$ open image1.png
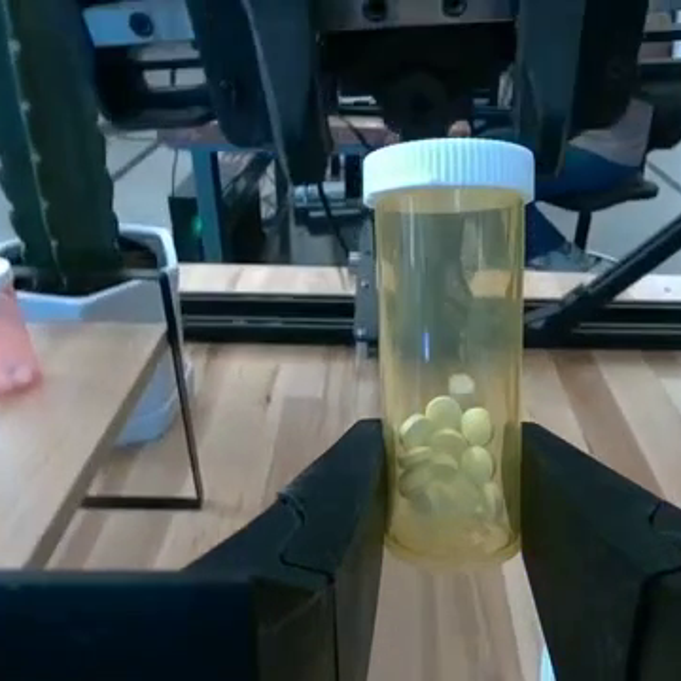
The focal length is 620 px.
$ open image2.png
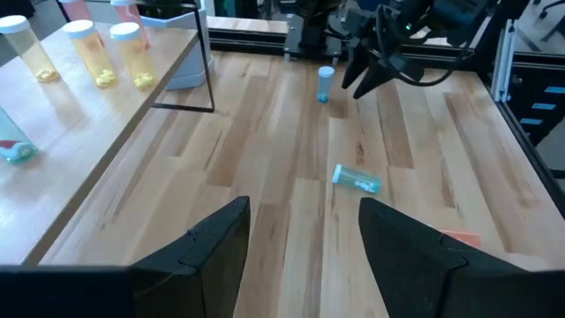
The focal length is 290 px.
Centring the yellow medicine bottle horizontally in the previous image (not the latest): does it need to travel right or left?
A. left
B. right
A
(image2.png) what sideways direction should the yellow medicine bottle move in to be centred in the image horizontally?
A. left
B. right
B
